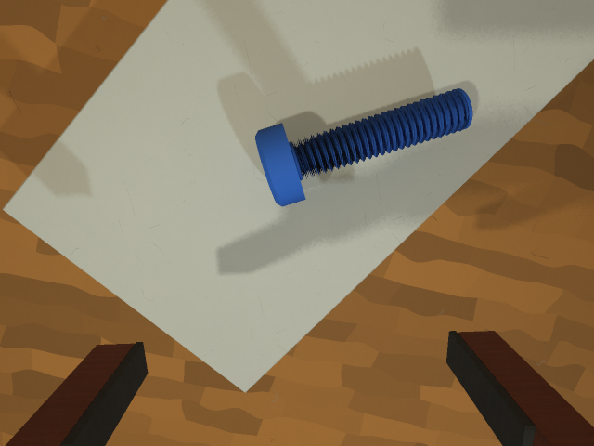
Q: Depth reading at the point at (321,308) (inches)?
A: roughly 6.6 inches
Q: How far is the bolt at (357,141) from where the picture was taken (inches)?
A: roughly 5.1 inches
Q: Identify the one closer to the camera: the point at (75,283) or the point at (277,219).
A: the point at (277,219)
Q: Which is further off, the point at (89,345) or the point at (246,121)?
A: the point at (89,345)
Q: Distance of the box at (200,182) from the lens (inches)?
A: roughly 6.0 inches
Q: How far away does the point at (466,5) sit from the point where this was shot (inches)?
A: roughly 5.5 inches
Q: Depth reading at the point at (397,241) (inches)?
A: roughly 6.4 inches
